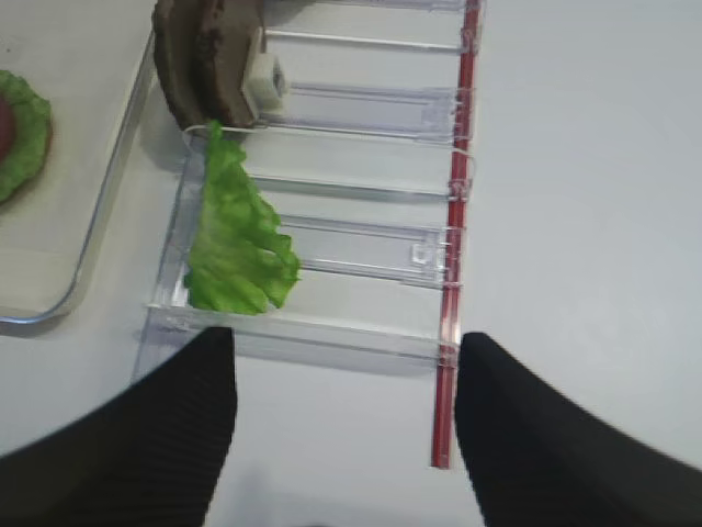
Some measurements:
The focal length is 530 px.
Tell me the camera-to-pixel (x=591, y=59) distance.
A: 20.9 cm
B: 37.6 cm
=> B: 37.6 cm
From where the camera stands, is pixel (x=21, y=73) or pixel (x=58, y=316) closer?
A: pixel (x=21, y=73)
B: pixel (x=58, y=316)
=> B: pixel (x=58, y=316)
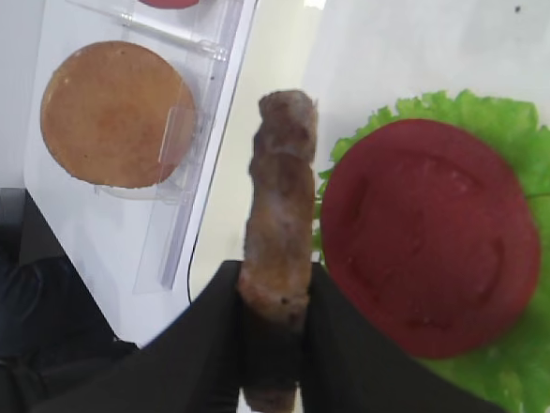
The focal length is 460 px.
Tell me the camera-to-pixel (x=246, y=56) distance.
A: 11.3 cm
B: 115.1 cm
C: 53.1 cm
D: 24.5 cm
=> D: 24.5 cm
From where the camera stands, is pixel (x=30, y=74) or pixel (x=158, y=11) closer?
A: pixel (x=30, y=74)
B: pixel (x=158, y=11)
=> B: pixel (x=158, y=11)
